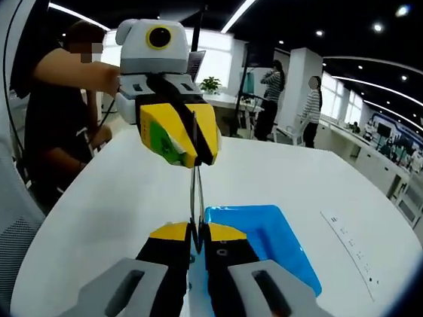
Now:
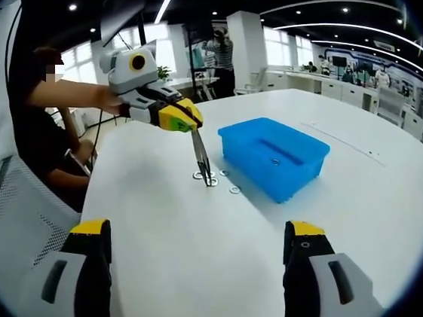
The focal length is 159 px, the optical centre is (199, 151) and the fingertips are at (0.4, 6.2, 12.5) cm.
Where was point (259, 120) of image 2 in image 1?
[269, 207]
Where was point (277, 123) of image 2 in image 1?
[284, 221]
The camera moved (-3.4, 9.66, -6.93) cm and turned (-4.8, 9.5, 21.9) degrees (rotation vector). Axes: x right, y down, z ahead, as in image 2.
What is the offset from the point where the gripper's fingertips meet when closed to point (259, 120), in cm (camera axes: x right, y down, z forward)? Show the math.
Match in image 1: (269, 207)
Lens distortion: too large to triangulate
Depth ≈ 31.6 cm
Right of the camera ≈ 12.8 cm
Down from the camera ≈ -6.6 cm
From the fingertips = (right, down, depth) − fingertips = (12.8, -6.6, 31.6) − (0.4, 6.2, 12.5) = (12.4, -12.8, 19.1) cm
Is that point where the fingertips would close? no
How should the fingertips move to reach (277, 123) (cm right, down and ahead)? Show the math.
Match in image 1: (284, 221)
Lens distortion: too large to triangulate
Depth ≈ 28.8 cm
Right of the camera ≈ 15.5 cm
Down from the camera ≈ -5.5 cm
From the fingertips = (right, down, depth) − fingertips = (15.5, -5.5, 28.8) − (0.4, 6.2, 12.5) = (15.1, -11.7, 16.3) cm
Is that point where the fingertips would close? no
